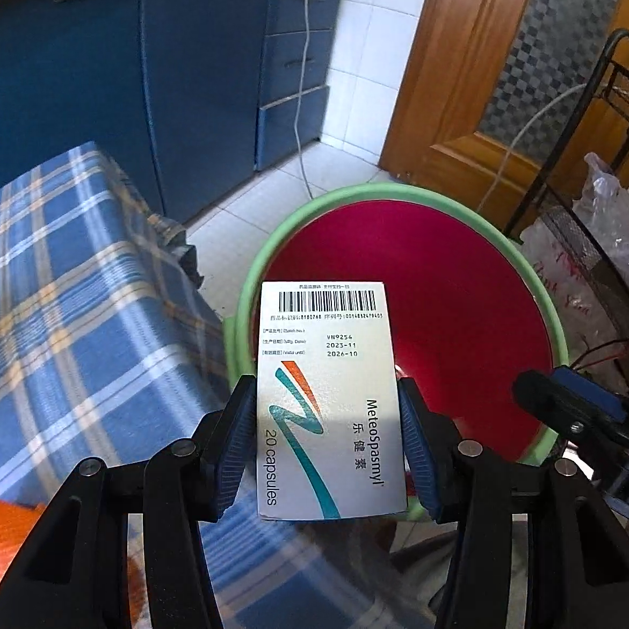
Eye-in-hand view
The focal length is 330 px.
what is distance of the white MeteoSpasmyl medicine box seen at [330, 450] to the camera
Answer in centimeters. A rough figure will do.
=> 10 centimeters
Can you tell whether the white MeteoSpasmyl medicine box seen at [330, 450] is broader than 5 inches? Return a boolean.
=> false
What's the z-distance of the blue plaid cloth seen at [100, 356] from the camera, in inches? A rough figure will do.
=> 5 inches
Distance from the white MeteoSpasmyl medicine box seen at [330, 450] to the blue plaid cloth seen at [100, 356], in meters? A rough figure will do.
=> 0.12 meters
